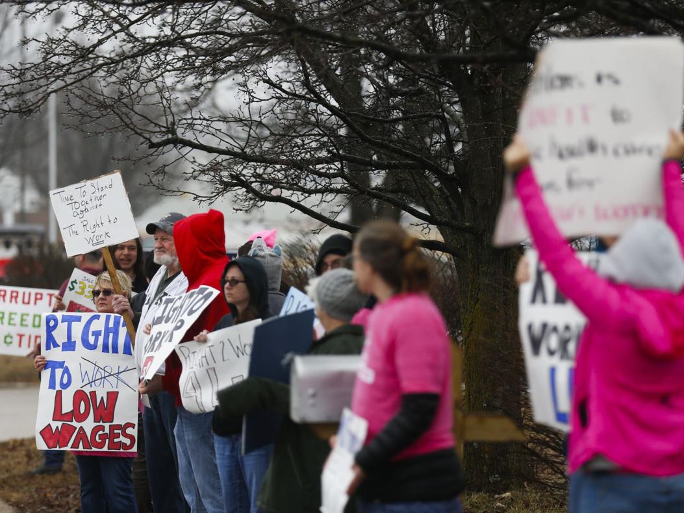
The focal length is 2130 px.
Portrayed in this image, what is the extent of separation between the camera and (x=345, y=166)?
14305mm

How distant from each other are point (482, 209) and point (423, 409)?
24.1ft

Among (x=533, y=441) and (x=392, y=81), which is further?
(x=392, y=81)

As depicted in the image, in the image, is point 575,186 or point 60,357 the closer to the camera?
point 575,186

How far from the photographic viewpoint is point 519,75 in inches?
544

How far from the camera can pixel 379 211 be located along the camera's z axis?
16.3m

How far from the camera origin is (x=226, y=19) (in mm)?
13663

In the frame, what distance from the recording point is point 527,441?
37.2ft

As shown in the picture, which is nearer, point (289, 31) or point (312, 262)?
point (289, 31)

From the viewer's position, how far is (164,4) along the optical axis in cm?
1172

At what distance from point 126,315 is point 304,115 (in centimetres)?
164

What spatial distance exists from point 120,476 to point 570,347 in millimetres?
6434

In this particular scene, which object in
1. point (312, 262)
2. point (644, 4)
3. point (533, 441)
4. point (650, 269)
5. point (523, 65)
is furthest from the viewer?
point (312, 262)

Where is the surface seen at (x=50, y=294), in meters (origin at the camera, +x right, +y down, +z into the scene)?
(-2.38, 0.31, 17.35)

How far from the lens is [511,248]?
45.1 ft

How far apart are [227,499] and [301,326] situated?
2309mm

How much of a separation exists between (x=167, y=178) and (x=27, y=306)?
170cm

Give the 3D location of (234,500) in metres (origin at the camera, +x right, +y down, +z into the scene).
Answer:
(-0.54, 1.22, 10.68)

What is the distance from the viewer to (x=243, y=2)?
10.8 m

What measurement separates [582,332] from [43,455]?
12054 mm

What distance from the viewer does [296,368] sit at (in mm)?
7105

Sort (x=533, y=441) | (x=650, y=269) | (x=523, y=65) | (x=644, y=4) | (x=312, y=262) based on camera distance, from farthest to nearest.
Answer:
1. (x=312, y=262)
2. (x=523, y=65)
3. (x=533, y=441)
4. (x=644, y=4)
5. (x=650, y=269)

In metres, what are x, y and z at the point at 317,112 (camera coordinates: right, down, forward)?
(-0.15, -0.93, 13.72)
